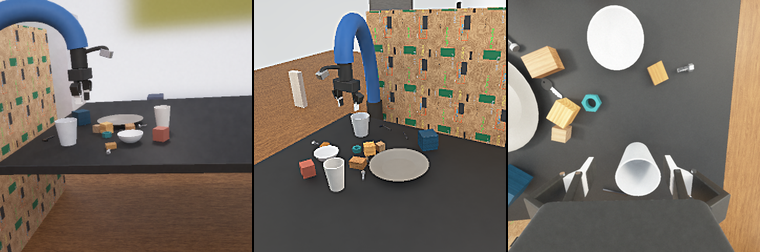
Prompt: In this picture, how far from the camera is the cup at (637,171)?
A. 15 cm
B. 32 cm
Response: B. 32 cm

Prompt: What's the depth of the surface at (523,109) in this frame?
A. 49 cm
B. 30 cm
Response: B. 30 cm

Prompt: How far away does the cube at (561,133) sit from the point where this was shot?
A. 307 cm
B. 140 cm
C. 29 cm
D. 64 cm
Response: C. 29 cm

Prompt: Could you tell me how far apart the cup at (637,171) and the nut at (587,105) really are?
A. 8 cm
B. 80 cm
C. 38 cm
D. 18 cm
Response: D. 18 cm

